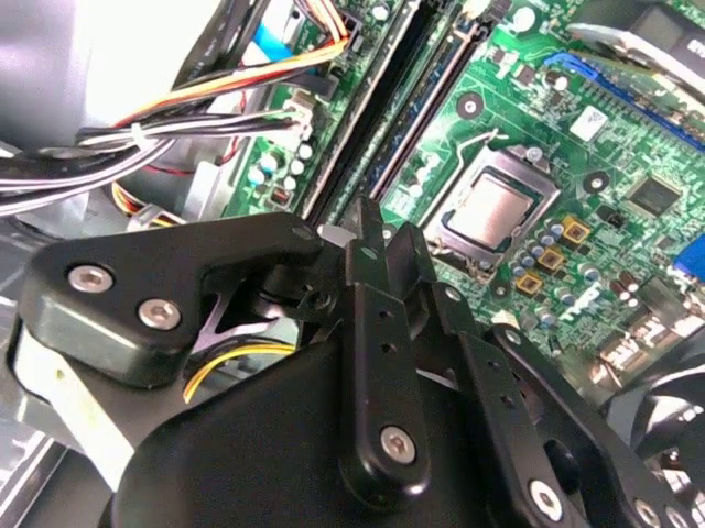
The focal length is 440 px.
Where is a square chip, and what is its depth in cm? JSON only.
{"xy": [652, 195], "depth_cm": 21.2}
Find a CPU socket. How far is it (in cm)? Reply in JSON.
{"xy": [486, 209], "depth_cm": 21.7}
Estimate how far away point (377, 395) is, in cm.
7.2
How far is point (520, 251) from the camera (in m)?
0.231
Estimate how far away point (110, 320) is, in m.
0.067
